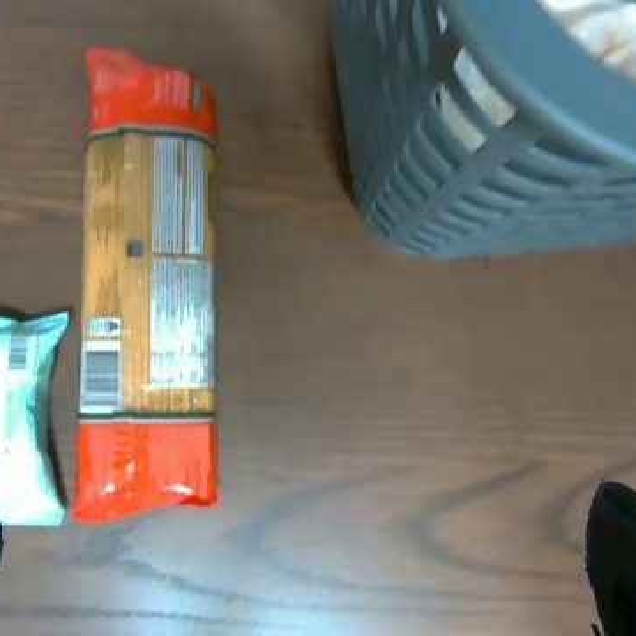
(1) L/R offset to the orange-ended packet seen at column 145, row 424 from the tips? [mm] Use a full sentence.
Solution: The side-to-side move that centers the gripper on the orange-ended packet seen at column 145, row 424 is 73 millimetres to the left.
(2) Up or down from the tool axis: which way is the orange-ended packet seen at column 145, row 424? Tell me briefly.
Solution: Shift down.
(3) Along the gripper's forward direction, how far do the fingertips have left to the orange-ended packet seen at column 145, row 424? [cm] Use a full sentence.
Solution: The axial distance from the jaws to the orange-ended packet seen at column 145, row 424 is 20.9 centimetres.
